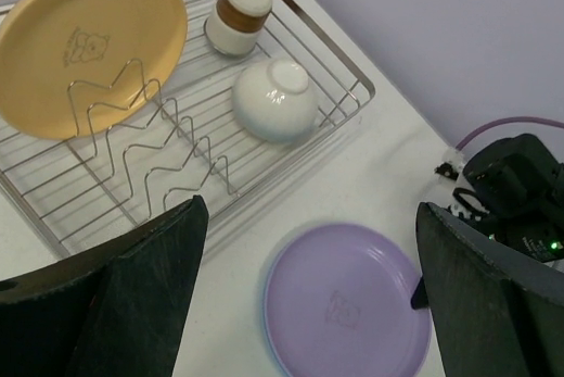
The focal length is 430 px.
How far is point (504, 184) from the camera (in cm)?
37.2
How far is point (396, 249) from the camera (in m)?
0.565
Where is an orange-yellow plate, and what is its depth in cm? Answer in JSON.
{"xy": [95, 16], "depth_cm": 39.1}
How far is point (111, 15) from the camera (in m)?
0.402
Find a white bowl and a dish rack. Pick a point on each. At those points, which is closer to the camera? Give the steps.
White bowl: at (274, 95), depth ≈ 52.6 cm
Dish rack: at (81, 190), depth ≈ 44.4 cm
Depths: 44.4 < 52.6
Closer: dish rack
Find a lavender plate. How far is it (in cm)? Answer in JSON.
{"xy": [346, 335], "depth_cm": 49.6}
